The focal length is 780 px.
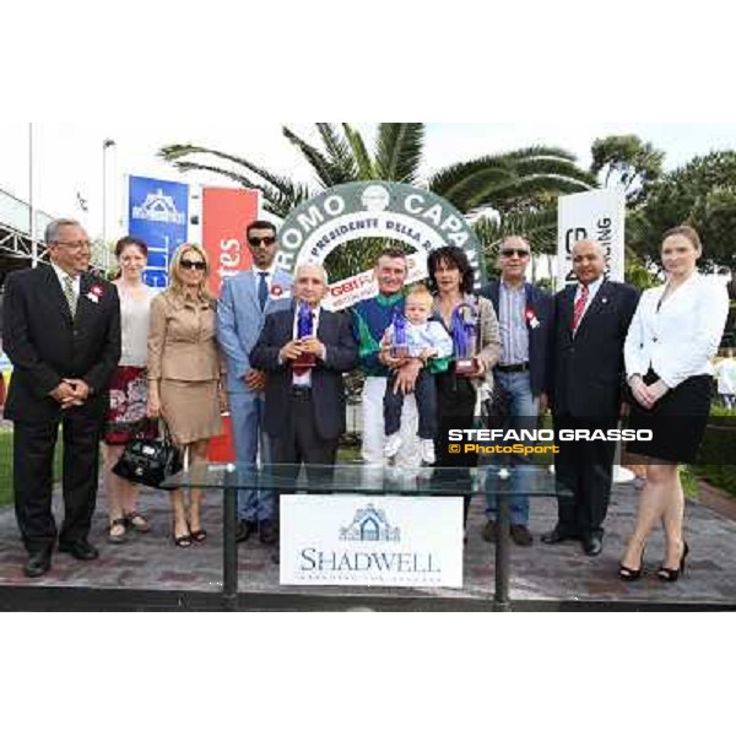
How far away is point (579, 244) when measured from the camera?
3.66 metres

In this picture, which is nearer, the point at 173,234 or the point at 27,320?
the point at 27,320

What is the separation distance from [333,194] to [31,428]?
1.83 metres

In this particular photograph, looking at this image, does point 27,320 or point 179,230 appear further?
point 179,230

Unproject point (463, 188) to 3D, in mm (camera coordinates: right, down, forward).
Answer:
(492, -930, 4043)

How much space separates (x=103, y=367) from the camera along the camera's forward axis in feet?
12.3

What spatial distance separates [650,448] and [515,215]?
57.1 inches

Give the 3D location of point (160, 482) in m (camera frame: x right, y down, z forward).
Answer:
(-1.03, 0.57, 3.88)

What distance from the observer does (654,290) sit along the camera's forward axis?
3.43 m

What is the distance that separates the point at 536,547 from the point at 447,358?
119 centimetres

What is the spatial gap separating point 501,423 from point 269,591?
127 cm

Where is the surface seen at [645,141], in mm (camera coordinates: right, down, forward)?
(1167, -950, 3279)

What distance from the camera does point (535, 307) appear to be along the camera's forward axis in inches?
150

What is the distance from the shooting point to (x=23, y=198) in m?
3.75

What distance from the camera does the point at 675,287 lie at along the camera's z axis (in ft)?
11.0

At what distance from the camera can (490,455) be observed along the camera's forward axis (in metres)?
3.44

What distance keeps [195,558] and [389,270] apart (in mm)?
1690

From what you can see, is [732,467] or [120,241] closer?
[732,467]

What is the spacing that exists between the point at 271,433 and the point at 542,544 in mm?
1525

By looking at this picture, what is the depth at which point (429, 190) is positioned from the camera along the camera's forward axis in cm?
395

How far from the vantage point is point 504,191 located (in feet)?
13.8
